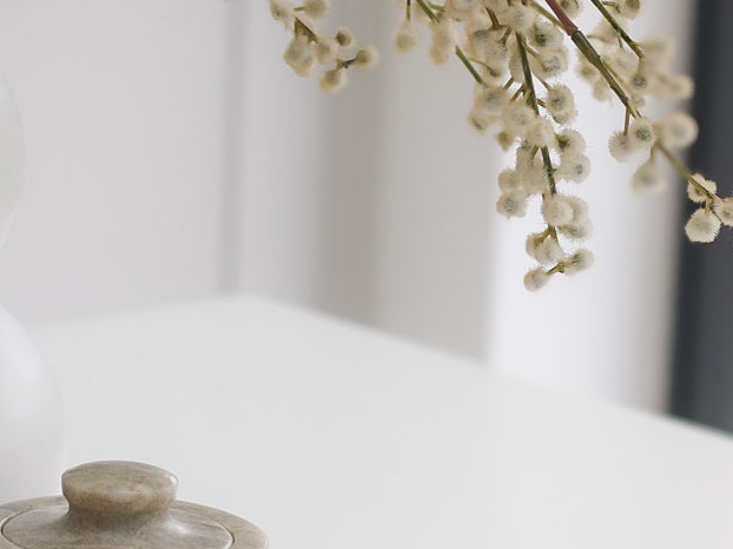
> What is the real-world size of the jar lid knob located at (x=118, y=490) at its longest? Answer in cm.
3.5 cm
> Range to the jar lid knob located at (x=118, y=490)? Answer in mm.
1034 mm
